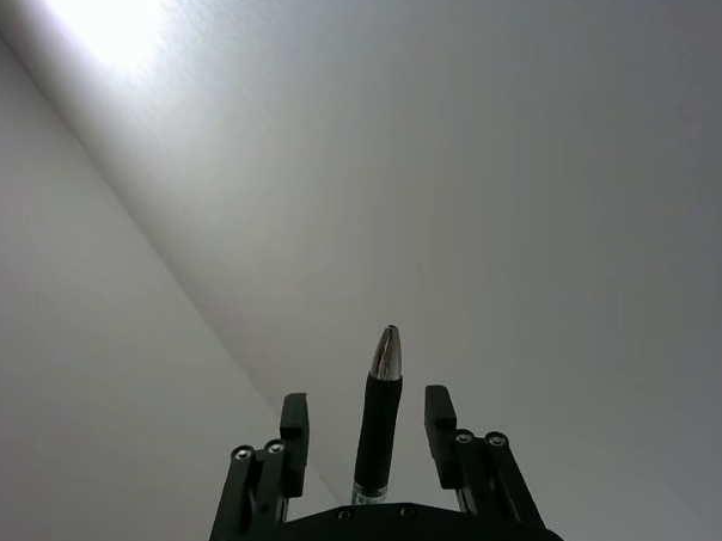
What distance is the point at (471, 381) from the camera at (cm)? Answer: 46.9 centimetres
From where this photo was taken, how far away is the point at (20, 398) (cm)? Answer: 75.7 centimetres
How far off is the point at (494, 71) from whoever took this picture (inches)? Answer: 12.1 inches
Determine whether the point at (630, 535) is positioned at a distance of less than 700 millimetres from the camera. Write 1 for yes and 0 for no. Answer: 1
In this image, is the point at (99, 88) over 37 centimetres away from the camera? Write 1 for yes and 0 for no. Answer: 1
